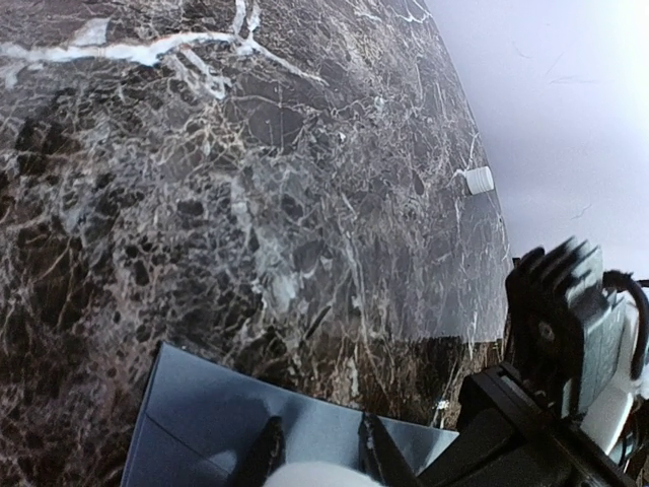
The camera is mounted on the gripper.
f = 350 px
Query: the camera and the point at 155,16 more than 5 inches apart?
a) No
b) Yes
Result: a
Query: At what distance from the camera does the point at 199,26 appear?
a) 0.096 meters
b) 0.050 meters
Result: a
